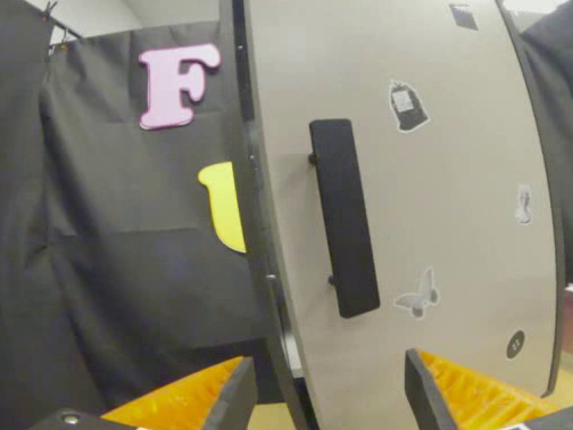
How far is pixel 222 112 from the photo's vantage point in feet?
3.031

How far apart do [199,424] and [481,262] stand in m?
0.299

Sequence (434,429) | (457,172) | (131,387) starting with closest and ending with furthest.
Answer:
(434,429) → (457,172) → (131,387)

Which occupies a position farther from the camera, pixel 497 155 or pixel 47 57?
pixel 47 57

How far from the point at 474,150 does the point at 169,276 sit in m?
0.755

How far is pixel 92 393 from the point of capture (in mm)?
726

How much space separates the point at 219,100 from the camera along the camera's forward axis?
3.042ft

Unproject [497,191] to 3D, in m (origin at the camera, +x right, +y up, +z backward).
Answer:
(0.206, 0.021, -0.314)

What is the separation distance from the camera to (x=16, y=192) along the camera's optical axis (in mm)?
715

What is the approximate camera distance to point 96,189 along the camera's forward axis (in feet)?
2.751

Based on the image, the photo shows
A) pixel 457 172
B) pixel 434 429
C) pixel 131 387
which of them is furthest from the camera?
pixel 131 387

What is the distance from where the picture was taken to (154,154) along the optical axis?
881 mm

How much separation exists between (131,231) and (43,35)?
2.478 feet

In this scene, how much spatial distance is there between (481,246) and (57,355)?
88.8 cm

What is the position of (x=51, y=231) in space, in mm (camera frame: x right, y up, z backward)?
(-606, -70, -800)

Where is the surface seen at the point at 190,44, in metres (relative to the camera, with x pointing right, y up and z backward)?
(-0.298, 0.554, -0.936)

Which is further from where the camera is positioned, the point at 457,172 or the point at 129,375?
the point at 129,375

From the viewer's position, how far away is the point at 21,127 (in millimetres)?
746

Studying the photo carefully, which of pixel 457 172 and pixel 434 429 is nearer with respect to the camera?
pixel 434 429

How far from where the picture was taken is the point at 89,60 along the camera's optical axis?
34.44 inches

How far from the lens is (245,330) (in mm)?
871

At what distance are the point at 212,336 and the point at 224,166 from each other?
0.486 meters

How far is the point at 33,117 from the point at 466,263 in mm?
1034
